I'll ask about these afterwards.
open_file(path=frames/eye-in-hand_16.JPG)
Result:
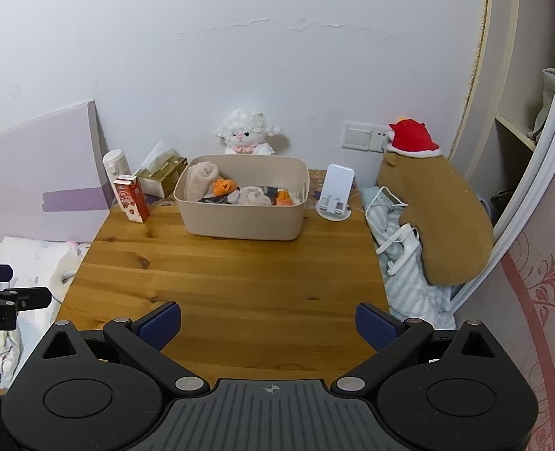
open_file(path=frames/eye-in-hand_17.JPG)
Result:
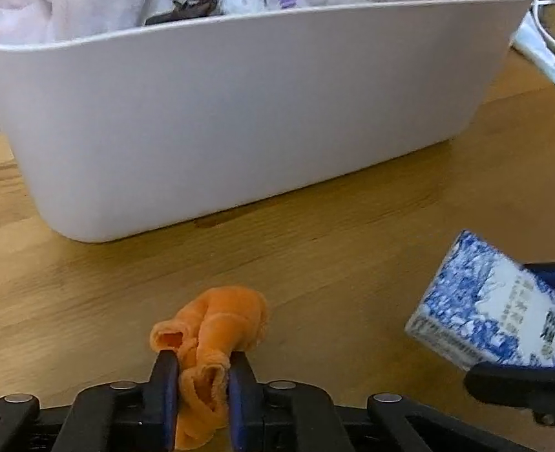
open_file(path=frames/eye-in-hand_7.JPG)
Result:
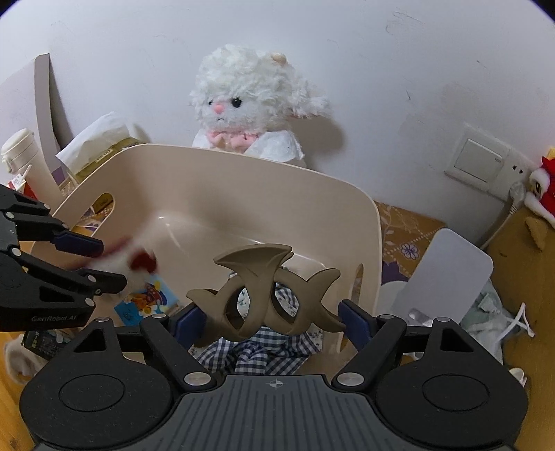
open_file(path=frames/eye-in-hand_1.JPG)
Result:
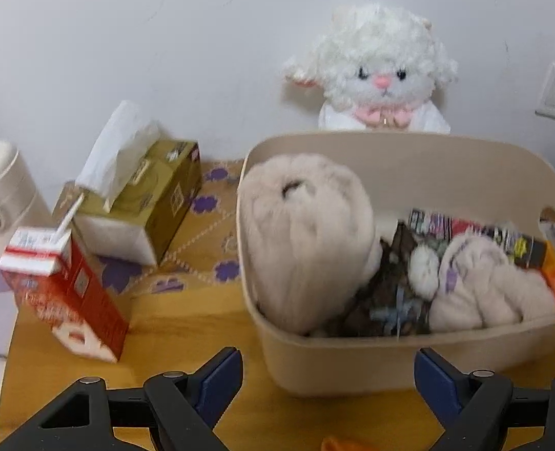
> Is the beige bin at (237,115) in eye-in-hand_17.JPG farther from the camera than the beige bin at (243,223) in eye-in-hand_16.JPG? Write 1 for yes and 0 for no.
0
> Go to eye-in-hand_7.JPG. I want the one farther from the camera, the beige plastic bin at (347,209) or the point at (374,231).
the beige plastic bin at (347,209)
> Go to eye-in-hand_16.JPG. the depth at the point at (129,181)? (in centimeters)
58.4 cm
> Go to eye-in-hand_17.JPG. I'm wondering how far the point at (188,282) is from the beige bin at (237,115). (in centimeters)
8.2 cm
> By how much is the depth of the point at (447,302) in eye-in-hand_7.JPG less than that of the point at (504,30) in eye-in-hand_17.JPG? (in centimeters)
4.6 cm
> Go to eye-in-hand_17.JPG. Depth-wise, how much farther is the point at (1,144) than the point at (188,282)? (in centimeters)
3.7 cm
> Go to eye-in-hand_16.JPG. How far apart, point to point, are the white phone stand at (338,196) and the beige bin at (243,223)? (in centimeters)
23.7 cm
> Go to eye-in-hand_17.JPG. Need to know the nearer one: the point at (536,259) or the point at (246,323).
the point at (246,323)
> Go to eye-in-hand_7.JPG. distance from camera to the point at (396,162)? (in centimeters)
32.8 cm
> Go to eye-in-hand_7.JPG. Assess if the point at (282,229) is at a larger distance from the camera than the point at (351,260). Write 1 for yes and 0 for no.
1
